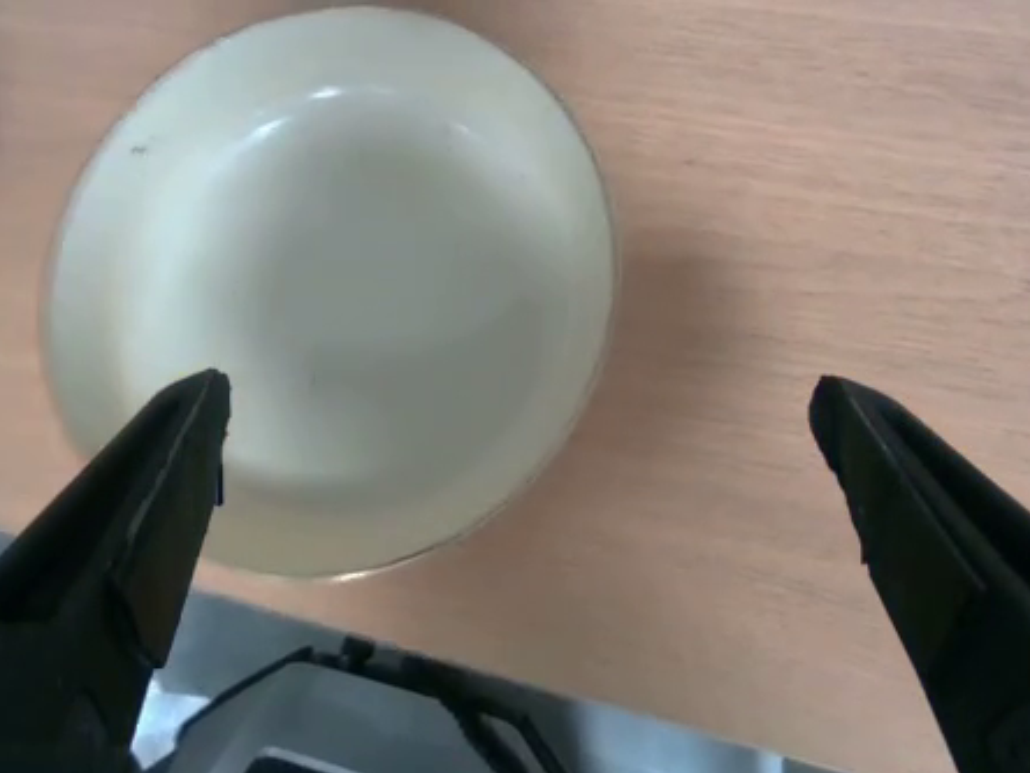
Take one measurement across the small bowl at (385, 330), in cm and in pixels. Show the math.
Real size ≈ 14.3 cm
Endpoints: (129, 113), (545, 465)
Apparent size = √((545 - 129)² + (465 - 113)²) = 545 px
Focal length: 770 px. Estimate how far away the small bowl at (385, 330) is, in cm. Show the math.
Distance = focal length × real size / apparent size = 770 × 14.3 / 545 = 20.2 cm
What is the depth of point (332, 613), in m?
0.181
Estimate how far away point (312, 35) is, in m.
0.207
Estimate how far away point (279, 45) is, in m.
0.206
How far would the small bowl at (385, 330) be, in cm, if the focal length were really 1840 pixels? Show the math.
Distance = focal length × real size / apparent size = 1840 × 14.3 / 545 = 48.3 cm
